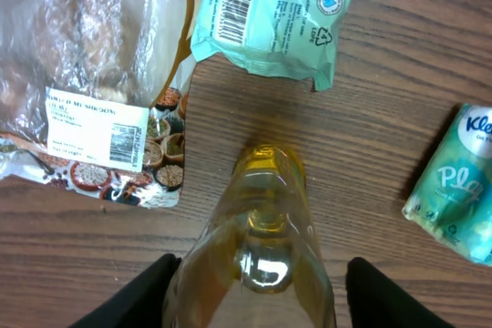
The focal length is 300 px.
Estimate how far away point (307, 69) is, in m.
0.159
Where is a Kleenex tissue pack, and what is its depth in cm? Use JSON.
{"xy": [488, 182], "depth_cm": 14.3}
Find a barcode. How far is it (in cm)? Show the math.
Pixel: (231, 20)
Opposite edges: (220, 18), (245, 22)
Apparent size = √((245 − 220)² + (22 − 18)²) = 25 px
Physical size ≈ 1.3 cm
Distance from the camera = focal length × physical size / apparent size = 300 × 1.3 / 25 = 15.6 cm
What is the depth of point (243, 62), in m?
0.165
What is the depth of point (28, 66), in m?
0.140
